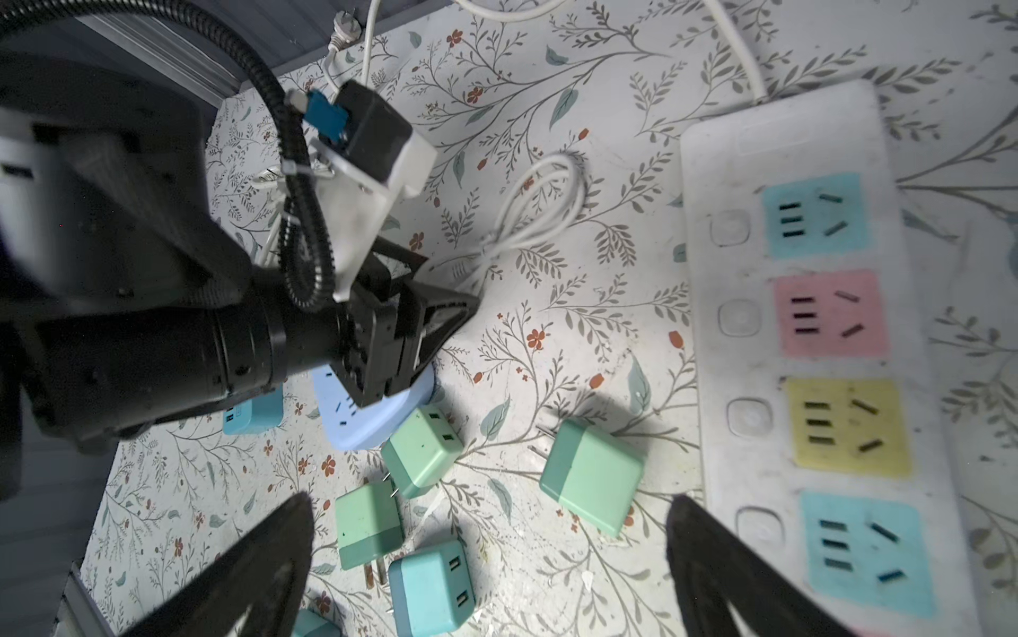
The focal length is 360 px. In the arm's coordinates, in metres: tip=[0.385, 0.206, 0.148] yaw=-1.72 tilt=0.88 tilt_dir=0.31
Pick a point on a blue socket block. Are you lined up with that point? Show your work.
Blue socket block: at (864, 536)
Going straight down, the gripper lands at: (586, 470)
Error right in the picture ≈ 0.103 m
Error up in the picture ≈ -0.017 m
Picture right, in the arm's axes = (cos(yaw), sin(yaw)) = (cos(-1.72), sin(-1.72)) = (-0.149, -0.989)
Picture up, in the arm's axes = (-sin(yaw), cos(yaw)) = (0.989, -0.149)
Move = error right · picture right + error up · picture up = 0.103 · (-0.149, -0.989) + (-0.017) · (0.989, -0.149) = (-0.032, -0.099) m
New position = tip + move = (0.385, 0.206) + (-0.032, -0.099) = (0.353, 0.107) m
Distance to move = √((-0.032)² + (-0.099)²) = 0.104 m
Lined up (within 0.02 m)? 0.104 ≥ 0.02, so no
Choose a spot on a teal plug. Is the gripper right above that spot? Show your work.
Teal plug: at (429, 578)
Going straight down, the gripper lands at: (586, 470)
Error right in the picture ≈ -0.102 m
Error up in the picture ≈ -0.062 m
Picture right, in the arm's axes = (cos(yaw), sin(yaw)) = (cos(-1.72), sin(-1.72)) = (-0.149, -0.989)
Picture up, in the arm's axes = (-sin(yaw), cos(yaw)) = (0.989, -0.149)
Move = error right · picture right + error up · picture up = -0.102 · (-0.149, -0.989) + (-0.062) · (0.989, -0.149) = (-0.046, 0.110) m
New position = tip + move = (0.385, 0.206) + (-0.046, 0.110) = (0.339, 0.316) m
Distance to move = √((-0.046)² + 0.110²) = 0.119 m
Lined up (within 0.02 m)? 0.119 ≥ 0.02, so no
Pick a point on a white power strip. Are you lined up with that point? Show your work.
White power strip: at (828, 467)
Going straight down, the gripper lands at: (586, 470)
Error right in the picture ≈ 0.097 m
Error up in the picture ≈ 0.006 m
Picture right, in the arm's axes = (cos(yaw), sin(yaw)) = (cos(-1.72), sin(-1.72)) = (-0.149, -0.989)
Picture up, in the arm's axes = (-sin(yaw), cos(yaw)) = (0.989, -0.149)
Move = error right · picture right + error up · picture up = 0.097 · (-0.149, -0.989) + 0.006 · (0.989, -0.149) = (-0.009, -0.097) m
New position = tip + move = (0.385, 0.206) + (-0.009, -0.097) = (0.376, 0.109) m
Distance to move = √((-0.009)² + (-0.097)²) = 0.097 m
Lined up (within 0.02 m)? 0.097 ≥ 0.02, so no
